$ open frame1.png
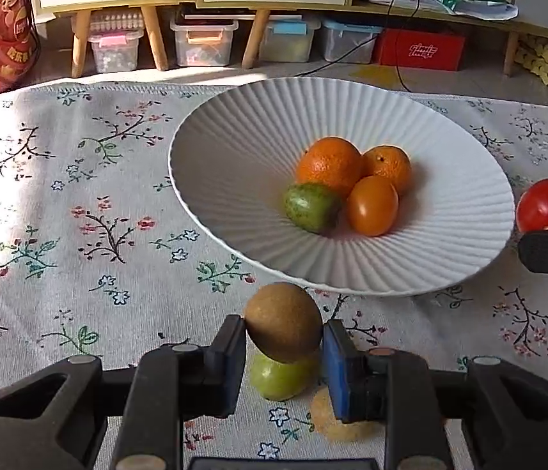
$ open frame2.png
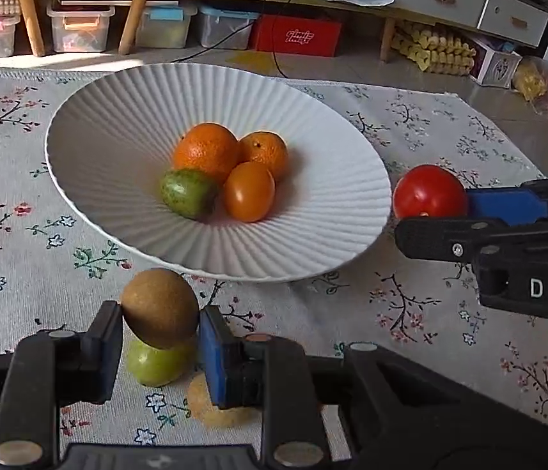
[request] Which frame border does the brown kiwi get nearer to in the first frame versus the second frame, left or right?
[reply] Right
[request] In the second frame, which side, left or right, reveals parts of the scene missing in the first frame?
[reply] Right
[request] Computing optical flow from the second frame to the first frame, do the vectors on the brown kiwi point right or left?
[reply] Right
